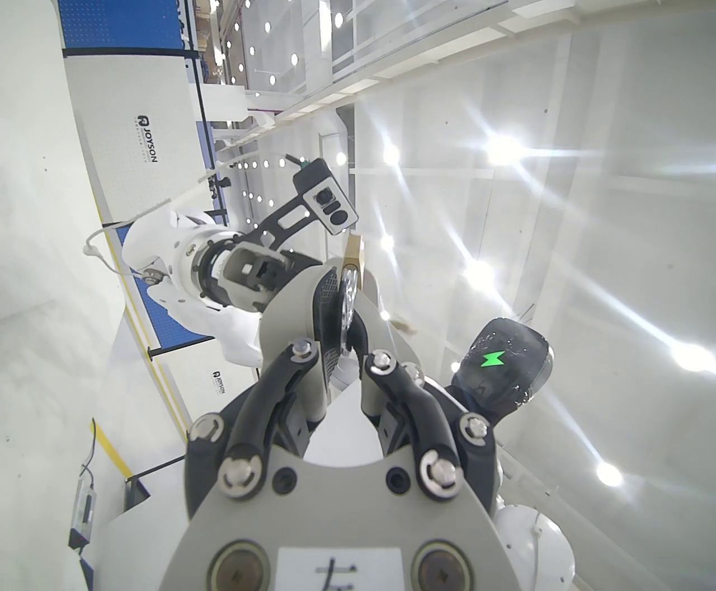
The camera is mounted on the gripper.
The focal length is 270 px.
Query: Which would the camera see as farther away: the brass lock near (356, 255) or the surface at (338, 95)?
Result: The surface at (338, 95) lies farther out.
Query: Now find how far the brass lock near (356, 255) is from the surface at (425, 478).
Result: They're about 0.10 m apart.
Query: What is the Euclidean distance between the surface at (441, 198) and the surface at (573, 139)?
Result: The distance is about 1.43 m.
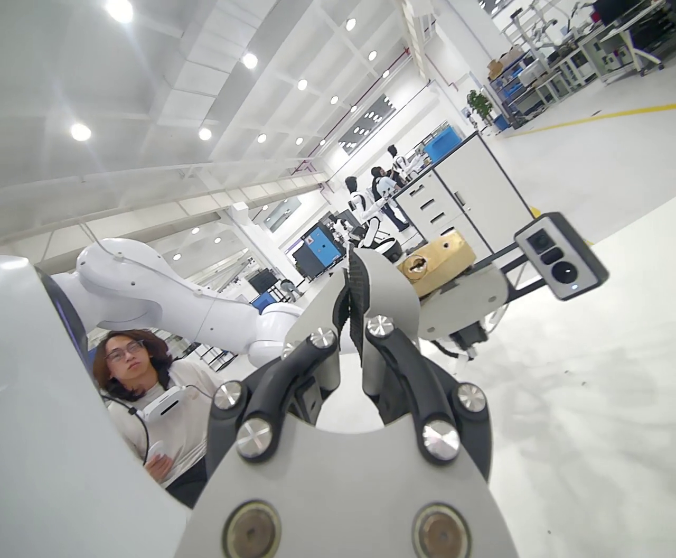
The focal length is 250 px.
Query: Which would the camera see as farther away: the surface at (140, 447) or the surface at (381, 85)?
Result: The surface at (381, 85) lies farther out.
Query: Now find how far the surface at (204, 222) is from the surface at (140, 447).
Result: They're about 5.42 m apart.
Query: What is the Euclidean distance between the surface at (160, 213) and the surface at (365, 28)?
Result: The distance is about 5.28 m.
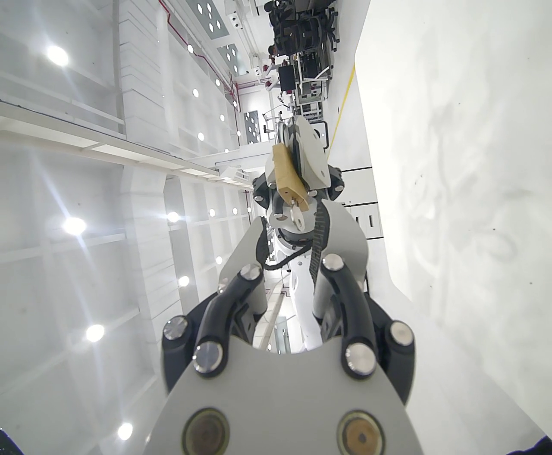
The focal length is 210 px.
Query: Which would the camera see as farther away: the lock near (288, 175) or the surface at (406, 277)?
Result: The surface at (406, 277) lies farther out.
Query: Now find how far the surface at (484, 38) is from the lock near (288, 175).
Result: They're about 0.21 m apart.
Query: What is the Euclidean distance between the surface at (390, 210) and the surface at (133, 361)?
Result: The distance is about 4.13 m.
